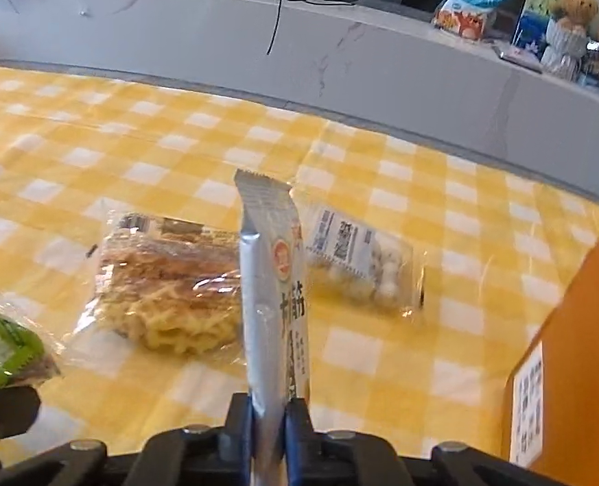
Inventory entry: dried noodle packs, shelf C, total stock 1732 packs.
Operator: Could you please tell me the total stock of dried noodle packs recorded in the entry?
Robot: The entry records a total stock of 1732 packs.
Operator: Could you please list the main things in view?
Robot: Slim packet, clear bags of food, orange box, green package, checkered cloth, gripper
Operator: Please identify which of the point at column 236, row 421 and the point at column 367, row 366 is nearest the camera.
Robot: It's the point at column 236, row 421.
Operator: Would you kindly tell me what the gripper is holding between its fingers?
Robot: A slim, silvery-white packet with dark printed characters is between the gripper's fingers.
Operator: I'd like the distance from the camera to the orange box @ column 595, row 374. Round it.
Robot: Depth: 7 inches.
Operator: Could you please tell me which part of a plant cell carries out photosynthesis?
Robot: The chloroplast
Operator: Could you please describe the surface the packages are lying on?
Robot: They are lying on a yellow and white checkered cloth.
